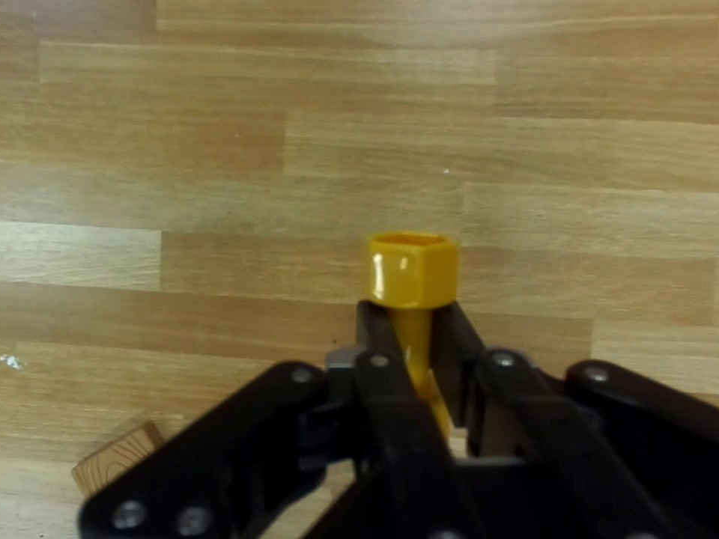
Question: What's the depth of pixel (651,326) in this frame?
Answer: 24.5 cm

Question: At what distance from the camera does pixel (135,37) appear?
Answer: 23.9 cm

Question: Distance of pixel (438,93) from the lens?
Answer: 23.9 cm

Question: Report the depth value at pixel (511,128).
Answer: 24.0 cm

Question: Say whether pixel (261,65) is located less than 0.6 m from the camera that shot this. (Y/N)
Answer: Y

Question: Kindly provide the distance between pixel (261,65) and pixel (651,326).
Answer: 20.2 cm

